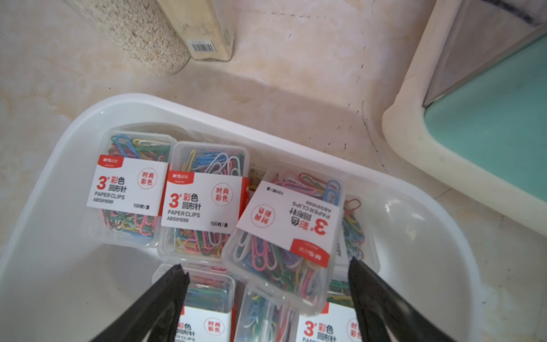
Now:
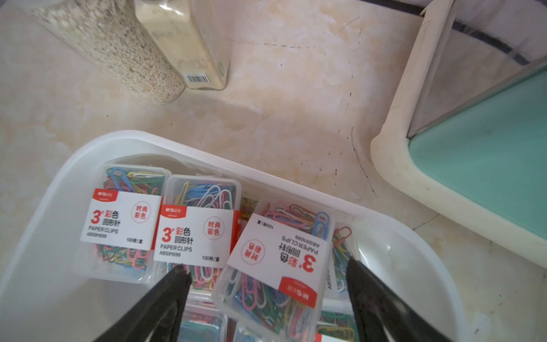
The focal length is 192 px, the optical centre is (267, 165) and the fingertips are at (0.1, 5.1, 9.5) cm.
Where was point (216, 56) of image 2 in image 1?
[222, 21]
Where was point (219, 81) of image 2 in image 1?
[225, 51]
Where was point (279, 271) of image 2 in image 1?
[290, 233]
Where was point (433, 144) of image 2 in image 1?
[450, 111]
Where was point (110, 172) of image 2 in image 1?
[115, 139]
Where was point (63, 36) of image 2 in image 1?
out of view
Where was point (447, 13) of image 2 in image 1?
out of view
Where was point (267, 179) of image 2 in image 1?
[279, 143]
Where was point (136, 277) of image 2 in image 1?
[144, 243]
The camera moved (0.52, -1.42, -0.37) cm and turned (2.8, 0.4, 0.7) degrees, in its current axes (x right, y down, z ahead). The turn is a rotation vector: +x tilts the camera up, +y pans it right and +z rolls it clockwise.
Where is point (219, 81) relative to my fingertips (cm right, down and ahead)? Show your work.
Same point in image 1: (225, 51)
Lens distortion: small
With the camera's turn undone = (225, 51) rotated by (-2.8, -0.4, -0.7) degrees = (223, 64)
Parallax in y = 64 - 81 = -17 px
Pixels from centre = 64 - 165 = -101 px
Depth = (focal length * move down - pixels from centre * move ahead) / parallax = (192 * (-1.42) - (-101) * (-0.37)) / (-17) = (-272.64 - 37.37) / (-17) = -310.01 / (-17) = 18.2 cm
Right of the camera ~ -4.6 cm
Down from the camera ~ -7.4 cm
From the fingertips = (right, down, depth) - fingertips = (-4.6, -7.4, 18.2) - (0.1, 5.1, 9.5) = (-4.7, -12.5, 8.7) cm
Would closing now pinch that exact spot? no
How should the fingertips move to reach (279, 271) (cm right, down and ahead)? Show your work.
Same point in image 1: (290, 233)
Lens distortion: small, but non-square pixels can throw off triangulation
Depth by eye ~ 9.9 cm
Right of the camera ~ 0.6 cm
Down from the camera ~ 5.1 cm
From the fingertips = (right, down, depth) - fingertips = (0.6, 5.1, 9.9) - (0.1, 5.1, 9.5) = (0.5, 0.0, 0.4) cm
Would closing now pinch that exact spot? yes
